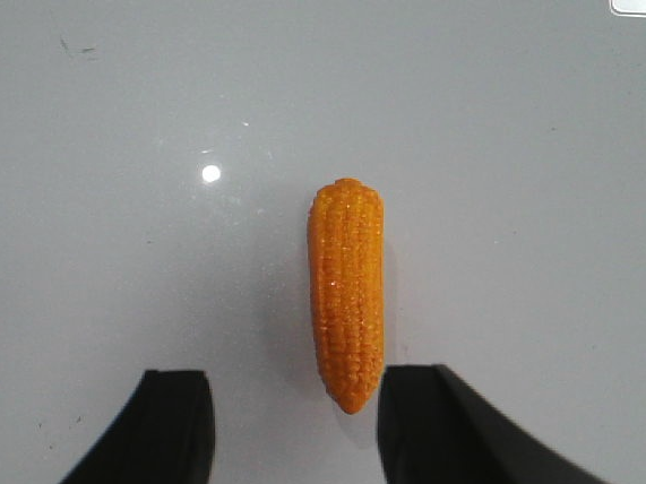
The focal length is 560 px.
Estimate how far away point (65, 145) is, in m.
0.408
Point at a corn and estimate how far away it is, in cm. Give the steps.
Location: (345, 215)
Edge pixels: (345, 179), (345, 412)
Span in pixels = 412 − 179 = 233 px
True span ≈ 13.6 cm
Distance = focal length × true span ÷ span in pixels = 560 × 13.6 ÷ 233 = 32.7 cm
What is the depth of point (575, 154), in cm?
37.6
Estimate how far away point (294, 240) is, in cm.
36.9
